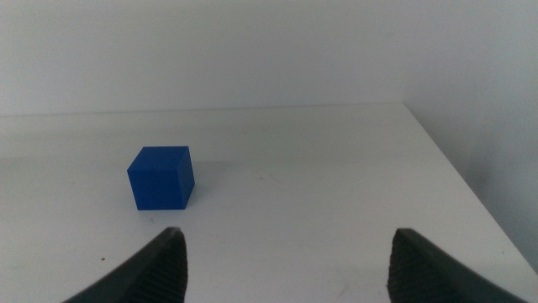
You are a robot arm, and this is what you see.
- the blue cube near x=161, y=178_width (mm): 71
